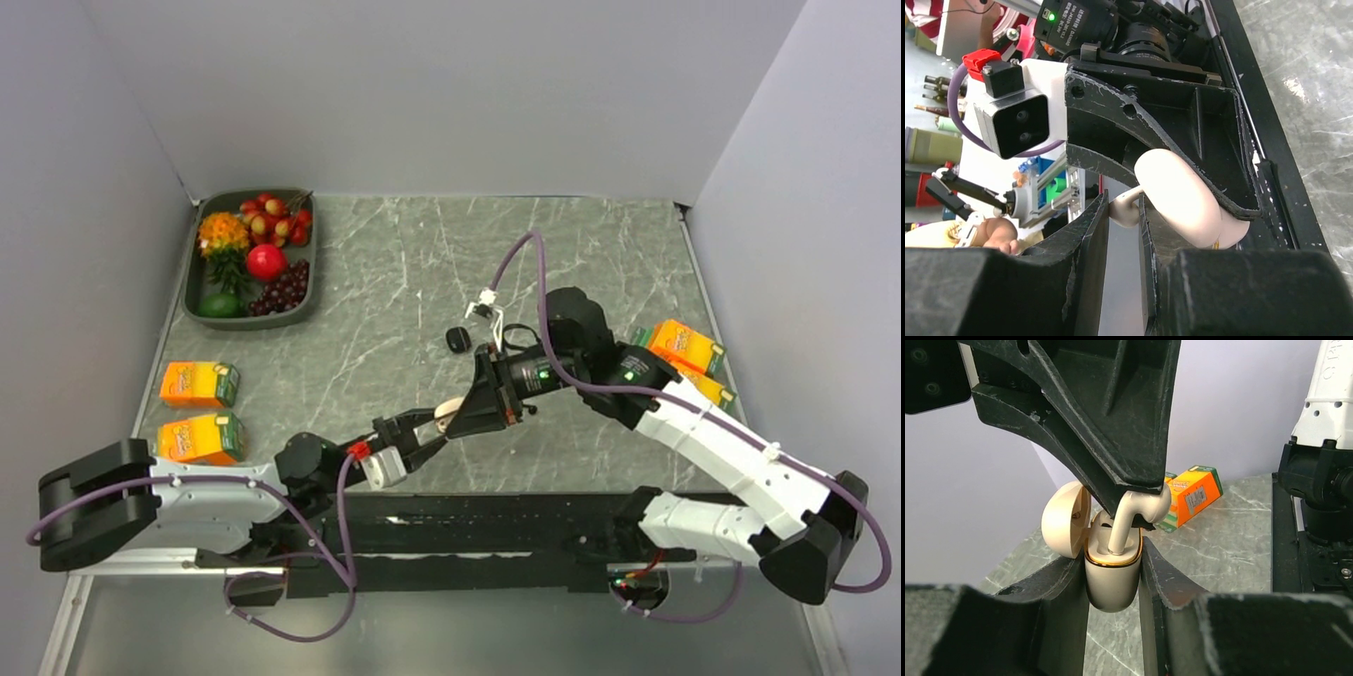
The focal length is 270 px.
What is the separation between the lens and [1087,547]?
0.356 ft

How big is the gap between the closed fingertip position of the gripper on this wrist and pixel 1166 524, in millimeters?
459

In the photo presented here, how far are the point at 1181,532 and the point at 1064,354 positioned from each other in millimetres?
471

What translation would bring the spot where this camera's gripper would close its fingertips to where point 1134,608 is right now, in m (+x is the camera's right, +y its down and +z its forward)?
(0.016, 0.140, 0.287)

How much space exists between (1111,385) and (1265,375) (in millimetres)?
570

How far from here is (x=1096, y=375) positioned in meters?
0.117

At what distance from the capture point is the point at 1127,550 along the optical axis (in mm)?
106

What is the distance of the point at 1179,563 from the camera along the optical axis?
0.482m

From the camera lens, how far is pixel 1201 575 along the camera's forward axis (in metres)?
0.437

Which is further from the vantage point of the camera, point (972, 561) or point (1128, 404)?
point (972, 561)

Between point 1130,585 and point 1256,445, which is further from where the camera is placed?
point 1256,445

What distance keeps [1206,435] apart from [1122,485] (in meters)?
0.634

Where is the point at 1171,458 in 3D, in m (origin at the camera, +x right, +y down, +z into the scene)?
(0.118, -0.139, 0.736)

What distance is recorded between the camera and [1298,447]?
339 millimetres

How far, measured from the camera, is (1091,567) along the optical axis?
0.101 metres

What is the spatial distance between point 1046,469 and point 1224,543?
2.237ft

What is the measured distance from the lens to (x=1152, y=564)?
0.100 m

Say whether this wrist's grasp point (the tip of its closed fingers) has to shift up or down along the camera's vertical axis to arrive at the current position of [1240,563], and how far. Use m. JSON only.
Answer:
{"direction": "down", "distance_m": 0.066}

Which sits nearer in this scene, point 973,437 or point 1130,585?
point 1130,585

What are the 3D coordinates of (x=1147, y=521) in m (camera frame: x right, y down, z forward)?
(0.007, 0.004, 0.096)

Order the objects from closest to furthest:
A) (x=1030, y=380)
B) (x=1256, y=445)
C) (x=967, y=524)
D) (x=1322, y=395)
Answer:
1. (x=1030, y=380)
2. (x=1322, y=395)
3. (x=1256, y=445)
4. (x=967, y=524)

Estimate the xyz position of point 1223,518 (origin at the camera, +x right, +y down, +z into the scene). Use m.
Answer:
(0.188, 0.017, 0.542)

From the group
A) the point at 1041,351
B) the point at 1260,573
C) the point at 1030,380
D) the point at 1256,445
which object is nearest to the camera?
the point at 1041,351

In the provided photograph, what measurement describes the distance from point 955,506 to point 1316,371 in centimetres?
78.1

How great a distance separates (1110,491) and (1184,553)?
417 millimetres

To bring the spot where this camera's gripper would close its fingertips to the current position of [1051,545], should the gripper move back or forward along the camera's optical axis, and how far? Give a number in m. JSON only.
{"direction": "back", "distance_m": 0.048}

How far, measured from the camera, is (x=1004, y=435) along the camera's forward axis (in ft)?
2.710
